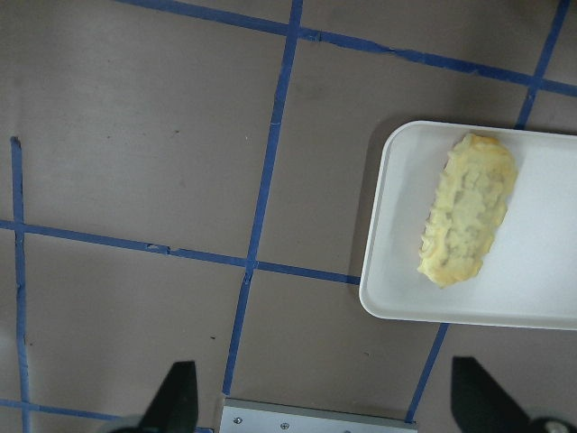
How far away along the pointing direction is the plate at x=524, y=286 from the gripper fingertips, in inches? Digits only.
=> 12
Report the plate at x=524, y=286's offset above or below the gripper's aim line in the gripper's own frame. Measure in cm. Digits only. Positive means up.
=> -6
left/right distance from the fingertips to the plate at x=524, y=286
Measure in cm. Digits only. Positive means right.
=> +25
